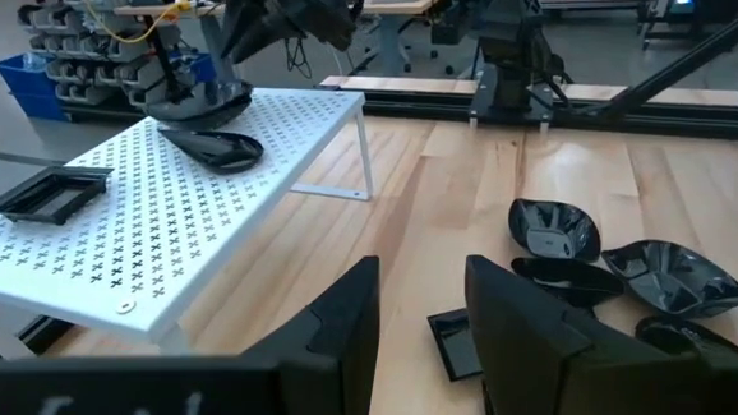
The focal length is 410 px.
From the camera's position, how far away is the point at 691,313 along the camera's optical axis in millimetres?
317

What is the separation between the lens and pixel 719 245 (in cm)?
39.4

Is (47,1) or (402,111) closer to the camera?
(402,111)

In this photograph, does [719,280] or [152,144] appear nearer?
[719,280]

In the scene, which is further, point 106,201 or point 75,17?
point 75,17

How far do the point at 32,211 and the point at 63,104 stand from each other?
344.8 centimetres

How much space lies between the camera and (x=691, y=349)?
29.7 centimetres

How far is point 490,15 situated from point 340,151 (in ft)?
0.94

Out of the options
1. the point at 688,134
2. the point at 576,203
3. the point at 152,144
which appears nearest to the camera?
the point at 152,144

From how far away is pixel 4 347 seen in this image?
339mm

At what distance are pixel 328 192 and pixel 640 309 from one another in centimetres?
36.6

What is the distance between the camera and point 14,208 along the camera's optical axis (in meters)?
0.30

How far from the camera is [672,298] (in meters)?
0.33

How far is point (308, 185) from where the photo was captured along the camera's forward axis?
1.856ft

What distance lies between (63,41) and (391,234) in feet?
10.39

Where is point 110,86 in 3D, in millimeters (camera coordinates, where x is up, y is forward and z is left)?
(820, 2845, 1742)

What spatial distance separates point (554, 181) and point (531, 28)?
217mm

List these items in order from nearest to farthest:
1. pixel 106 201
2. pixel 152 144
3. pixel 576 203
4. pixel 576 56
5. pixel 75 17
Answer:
pixel 106 201 → pixel 152 144 → pixel 576 203 → pixel 75 17 → pixel 576 56

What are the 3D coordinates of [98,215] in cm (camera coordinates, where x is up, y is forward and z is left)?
(-0.5, 30.3, 19.4)

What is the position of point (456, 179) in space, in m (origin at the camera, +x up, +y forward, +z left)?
(0.037, 0.539, -0.115)

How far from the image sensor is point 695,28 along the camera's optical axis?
2950mm

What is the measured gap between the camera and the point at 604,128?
599mm

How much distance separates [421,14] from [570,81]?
5.473 ft
